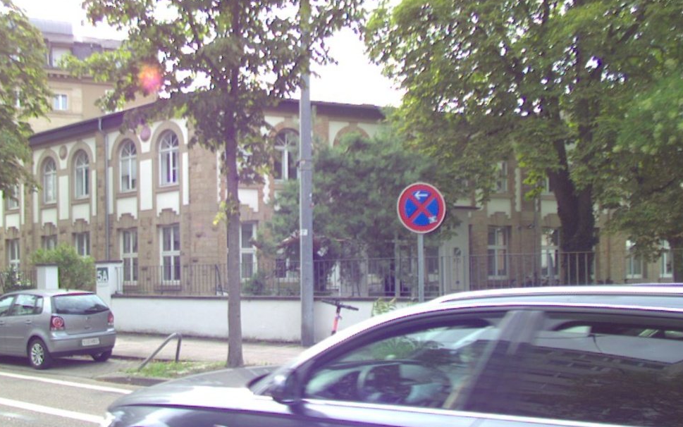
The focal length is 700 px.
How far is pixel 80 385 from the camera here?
10.2 m

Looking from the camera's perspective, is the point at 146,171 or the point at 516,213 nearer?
the point at 146,171

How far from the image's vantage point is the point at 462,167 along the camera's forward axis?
20989 millimetres

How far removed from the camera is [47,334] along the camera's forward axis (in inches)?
474

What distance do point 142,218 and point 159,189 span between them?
50.8 inches

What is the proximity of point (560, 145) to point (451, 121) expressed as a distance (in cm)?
404

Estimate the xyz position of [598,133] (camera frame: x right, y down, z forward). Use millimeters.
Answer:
(6372, -1922, 19350)

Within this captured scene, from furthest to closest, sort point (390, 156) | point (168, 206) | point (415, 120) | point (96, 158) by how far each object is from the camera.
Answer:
point (96, 158) → point (168, 206) → point (415, 120) → point (390, 156)

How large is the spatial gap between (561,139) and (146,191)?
48.8ft

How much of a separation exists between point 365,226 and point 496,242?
1288cm

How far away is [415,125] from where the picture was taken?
22.0m

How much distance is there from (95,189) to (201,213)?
21.0 feet

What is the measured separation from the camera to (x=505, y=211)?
31822mm

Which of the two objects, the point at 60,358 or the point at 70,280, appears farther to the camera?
the point at 70,280

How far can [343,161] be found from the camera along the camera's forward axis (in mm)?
21379

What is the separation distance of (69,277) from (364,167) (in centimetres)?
961

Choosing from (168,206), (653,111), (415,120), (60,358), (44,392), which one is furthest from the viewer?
(168,206)

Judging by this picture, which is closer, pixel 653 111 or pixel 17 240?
pixel 653 111

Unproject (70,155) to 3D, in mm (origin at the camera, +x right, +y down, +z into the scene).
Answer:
(-11821, -2527, 29578)

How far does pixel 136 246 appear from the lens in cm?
2952

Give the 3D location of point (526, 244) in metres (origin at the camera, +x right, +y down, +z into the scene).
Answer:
(7.83, 1.34, 32.00)

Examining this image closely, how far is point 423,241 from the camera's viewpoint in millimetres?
19932

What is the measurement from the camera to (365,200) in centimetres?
2055
